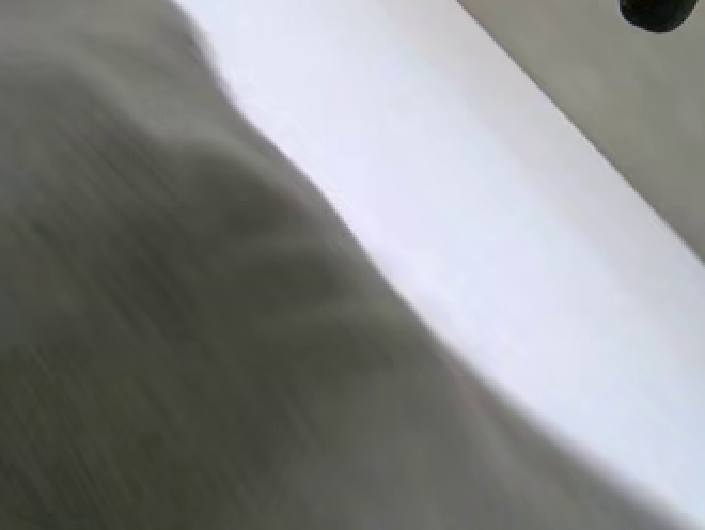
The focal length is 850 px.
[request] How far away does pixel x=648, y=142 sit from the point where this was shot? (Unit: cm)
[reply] 64.4 cm
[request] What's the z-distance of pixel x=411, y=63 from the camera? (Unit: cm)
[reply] 54.1 cm
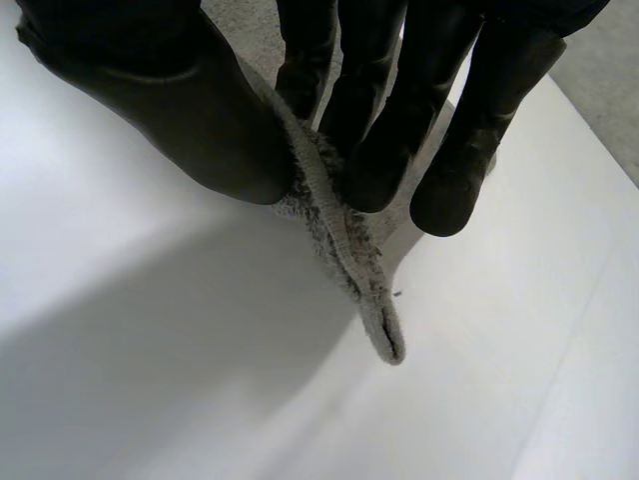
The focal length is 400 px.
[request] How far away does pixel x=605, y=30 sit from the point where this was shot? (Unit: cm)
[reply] 56.5 cm
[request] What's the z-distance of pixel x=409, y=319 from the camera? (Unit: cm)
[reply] 26.5 cm
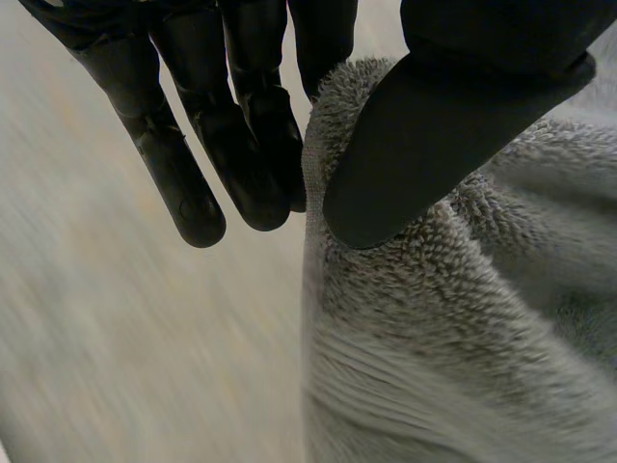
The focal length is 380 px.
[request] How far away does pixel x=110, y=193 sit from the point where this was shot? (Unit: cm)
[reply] 49.9 cm
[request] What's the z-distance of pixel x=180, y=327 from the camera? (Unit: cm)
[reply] 50.5 cm
